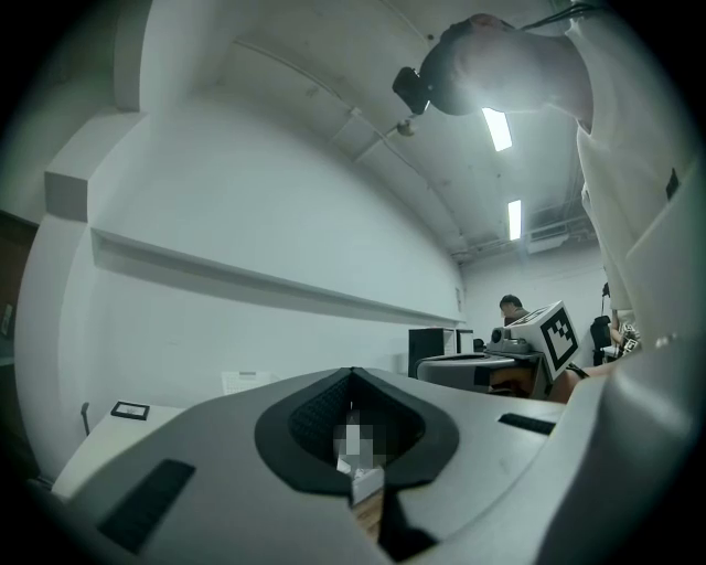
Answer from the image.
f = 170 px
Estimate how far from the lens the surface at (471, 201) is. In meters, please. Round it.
2.04
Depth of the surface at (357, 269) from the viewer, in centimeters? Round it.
129
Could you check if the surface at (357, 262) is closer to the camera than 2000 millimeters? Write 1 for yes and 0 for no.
1
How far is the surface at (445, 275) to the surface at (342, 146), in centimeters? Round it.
243
